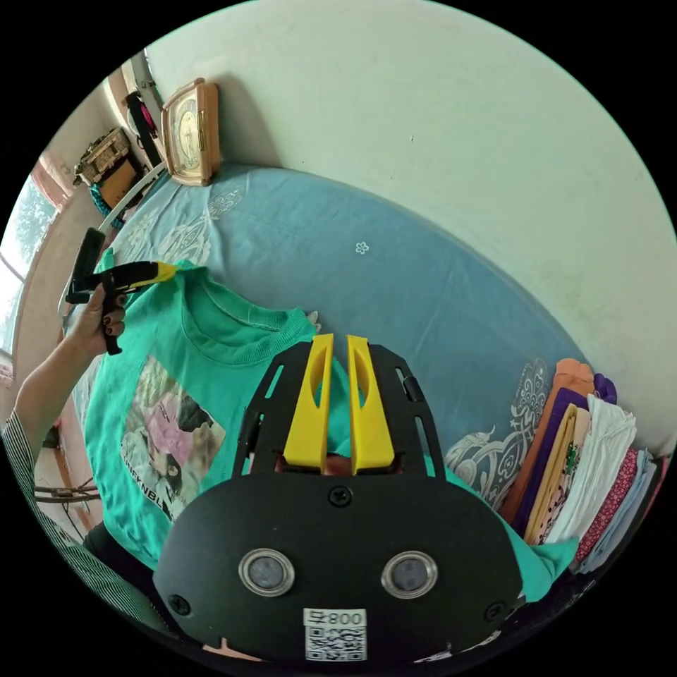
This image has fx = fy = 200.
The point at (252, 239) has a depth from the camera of 315 millimetres.
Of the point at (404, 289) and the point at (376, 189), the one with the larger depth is the point at (376, 189).
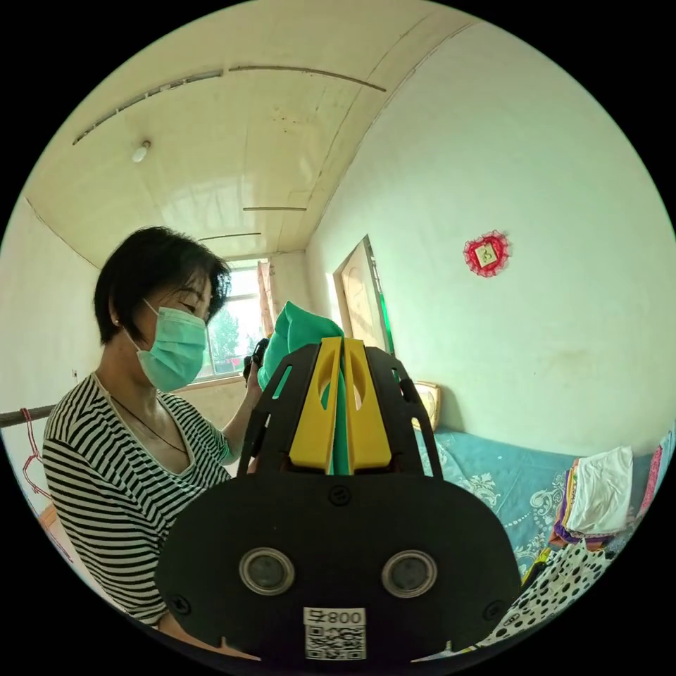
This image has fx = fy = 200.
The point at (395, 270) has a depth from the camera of 1540 millimetres.
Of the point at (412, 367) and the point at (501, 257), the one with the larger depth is the point at (412, 367).
